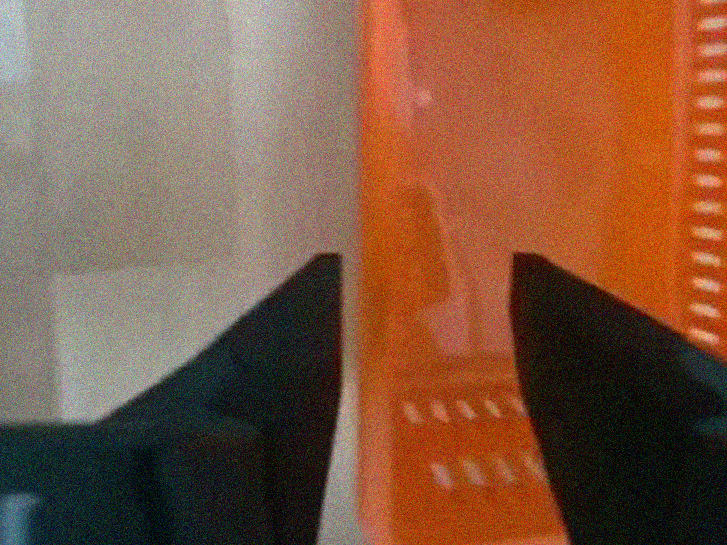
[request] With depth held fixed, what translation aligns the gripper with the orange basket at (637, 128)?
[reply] 6.3 centimeters to the right, then 0.8 centimeters up
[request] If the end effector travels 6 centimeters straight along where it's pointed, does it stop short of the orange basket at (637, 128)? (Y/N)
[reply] Y
